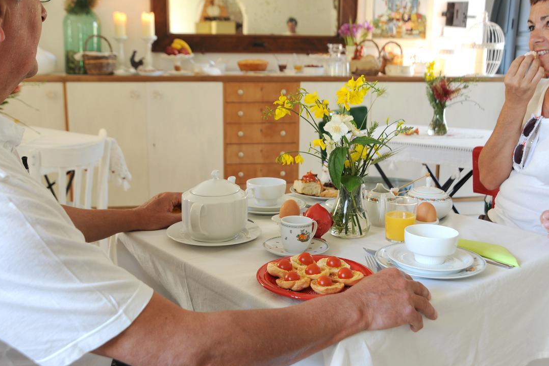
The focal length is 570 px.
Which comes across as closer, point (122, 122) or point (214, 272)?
point (214, 272)

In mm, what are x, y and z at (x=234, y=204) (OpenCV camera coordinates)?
(-87, 47, 1247)

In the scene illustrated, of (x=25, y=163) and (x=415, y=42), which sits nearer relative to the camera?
(x=25, y=163)

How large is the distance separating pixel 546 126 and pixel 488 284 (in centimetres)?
86

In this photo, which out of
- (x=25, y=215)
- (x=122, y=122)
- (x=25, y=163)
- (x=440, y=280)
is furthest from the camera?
(x=122, y=122)

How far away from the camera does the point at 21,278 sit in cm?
66

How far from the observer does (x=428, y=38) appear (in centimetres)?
491

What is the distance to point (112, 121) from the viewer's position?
418 cm

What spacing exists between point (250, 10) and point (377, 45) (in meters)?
1.11

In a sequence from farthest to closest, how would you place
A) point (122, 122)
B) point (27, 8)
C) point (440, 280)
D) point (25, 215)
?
point (122, 122) → point (440, 280) → point (27, 8) → point (25, 215)

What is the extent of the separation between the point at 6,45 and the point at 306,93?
70cm

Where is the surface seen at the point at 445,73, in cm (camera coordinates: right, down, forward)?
(147, -94, 491)

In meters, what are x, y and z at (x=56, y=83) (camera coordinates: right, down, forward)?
(-1.54, -0.70, 4.05)

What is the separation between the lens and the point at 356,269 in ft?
3.55

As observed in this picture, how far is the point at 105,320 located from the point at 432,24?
474 cm

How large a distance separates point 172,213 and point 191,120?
2900 mm

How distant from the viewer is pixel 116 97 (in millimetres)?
4148

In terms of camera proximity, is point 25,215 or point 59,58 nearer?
point 25,215

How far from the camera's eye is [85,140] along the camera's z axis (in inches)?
115

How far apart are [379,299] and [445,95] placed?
2.59 meters

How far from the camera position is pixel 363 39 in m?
4.66

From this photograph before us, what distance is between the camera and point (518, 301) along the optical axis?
112 cm

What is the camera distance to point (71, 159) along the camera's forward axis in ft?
8.84
